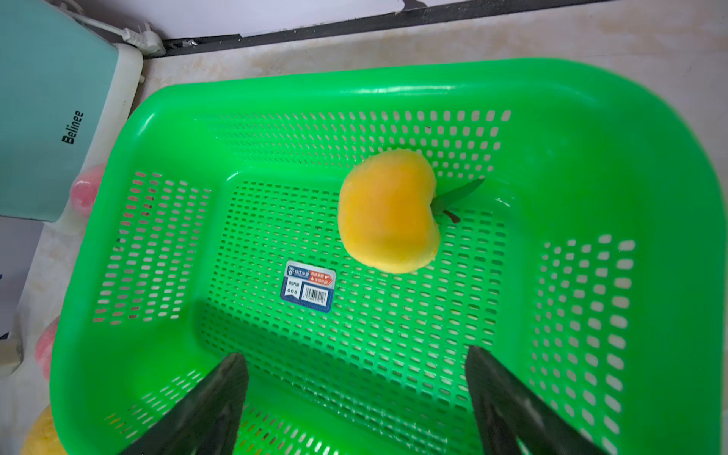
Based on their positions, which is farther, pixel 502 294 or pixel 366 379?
pixel 366 379

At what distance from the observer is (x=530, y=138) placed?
0.450ft

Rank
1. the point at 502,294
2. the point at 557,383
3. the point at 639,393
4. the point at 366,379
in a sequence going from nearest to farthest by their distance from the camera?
1. the point at 639,393
2. the point at 557,383
3. the point at 502,294
4. the point at 366,379

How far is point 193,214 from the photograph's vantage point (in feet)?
0.892

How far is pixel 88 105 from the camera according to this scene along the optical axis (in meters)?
0.348

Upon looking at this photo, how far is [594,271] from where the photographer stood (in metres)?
0.124

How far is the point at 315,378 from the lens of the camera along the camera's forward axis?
22.3cm

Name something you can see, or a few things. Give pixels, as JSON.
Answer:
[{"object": "mesh floor", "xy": [388, 213]}]

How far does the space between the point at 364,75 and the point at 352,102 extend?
0.61 inches

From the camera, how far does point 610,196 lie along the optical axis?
11.6 centimetres

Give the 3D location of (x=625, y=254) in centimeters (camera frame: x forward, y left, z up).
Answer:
(10.9, -11.5, -1.3)

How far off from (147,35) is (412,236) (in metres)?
0.505

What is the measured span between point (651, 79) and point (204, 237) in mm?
403

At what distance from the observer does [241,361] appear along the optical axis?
0.300 ft

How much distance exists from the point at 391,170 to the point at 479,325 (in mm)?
124

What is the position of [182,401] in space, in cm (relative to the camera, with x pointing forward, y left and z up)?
(7.2, 4.9, -4.7)

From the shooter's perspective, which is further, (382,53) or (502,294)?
(382,53)

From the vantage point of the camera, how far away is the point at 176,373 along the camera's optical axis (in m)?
0.241
